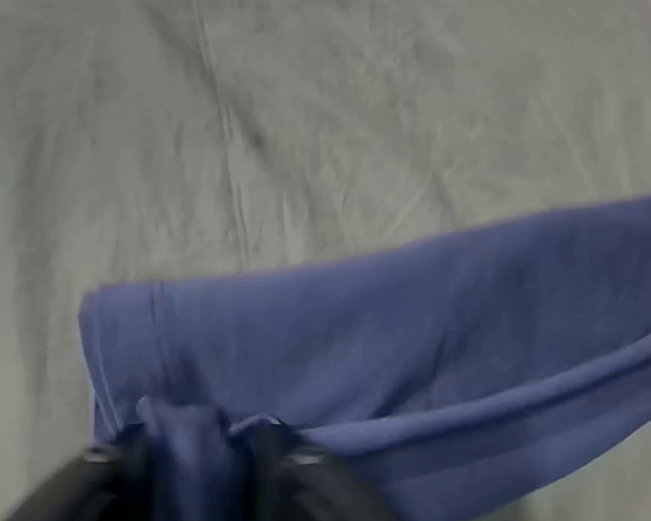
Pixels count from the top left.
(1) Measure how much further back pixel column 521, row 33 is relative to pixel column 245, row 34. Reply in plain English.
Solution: Along the viewing axis, pixel column 521, row 33 lies beyond pixel column 245, row 34 by 8.7cm.
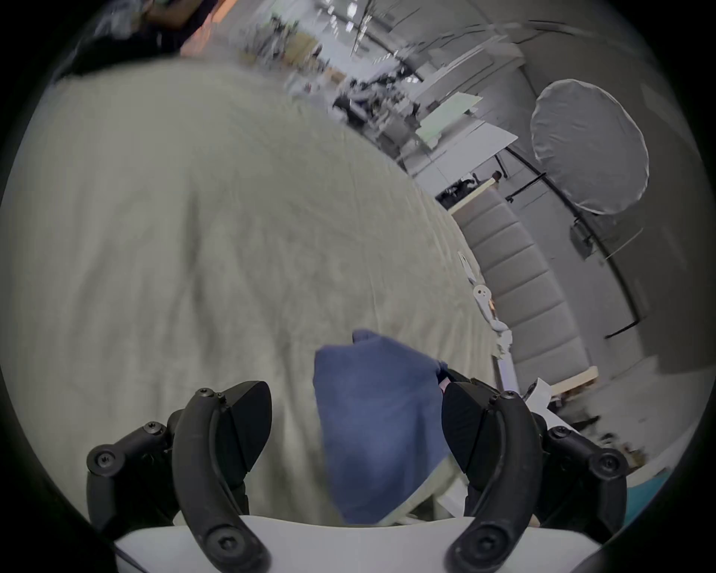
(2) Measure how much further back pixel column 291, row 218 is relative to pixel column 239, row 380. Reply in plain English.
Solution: Along the viewing axis, pixel column 291, row 218 lies beyond pixel column 239, row 380 by 11.4cm.
